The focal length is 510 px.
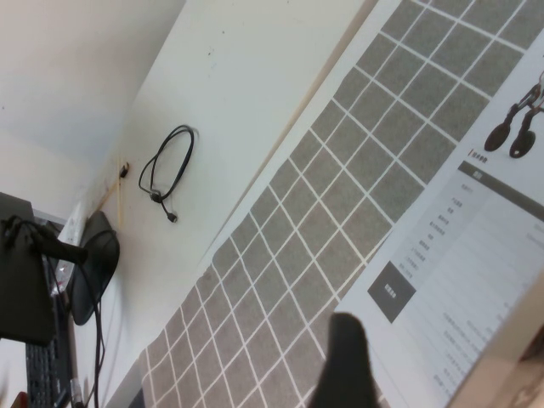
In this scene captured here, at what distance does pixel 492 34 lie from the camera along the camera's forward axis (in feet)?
1.311

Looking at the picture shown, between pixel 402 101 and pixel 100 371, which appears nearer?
pixel 402 101

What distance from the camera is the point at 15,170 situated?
52.29 inches

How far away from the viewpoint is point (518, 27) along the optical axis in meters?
0.382

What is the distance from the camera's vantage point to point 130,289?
2.581 ft

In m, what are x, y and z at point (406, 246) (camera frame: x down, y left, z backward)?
(0.023, -0.100, -0.380)

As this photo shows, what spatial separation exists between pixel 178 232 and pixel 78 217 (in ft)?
1.406

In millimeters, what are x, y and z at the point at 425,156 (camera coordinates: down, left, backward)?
(-46, -122, -409)

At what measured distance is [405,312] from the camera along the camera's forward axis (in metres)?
0.363

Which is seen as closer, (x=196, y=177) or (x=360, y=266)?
(x=360, y=266)

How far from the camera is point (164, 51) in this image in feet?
3.456

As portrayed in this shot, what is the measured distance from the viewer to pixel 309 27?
636 mm

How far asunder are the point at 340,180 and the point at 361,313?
0.461ft

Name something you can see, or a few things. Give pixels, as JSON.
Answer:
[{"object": "black cable", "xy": [167, 170]}]

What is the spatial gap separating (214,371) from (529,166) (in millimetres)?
364

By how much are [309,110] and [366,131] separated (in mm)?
110

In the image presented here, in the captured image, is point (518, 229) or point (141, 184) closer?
point (518, 229)

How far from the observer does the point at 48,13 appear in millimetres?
1115
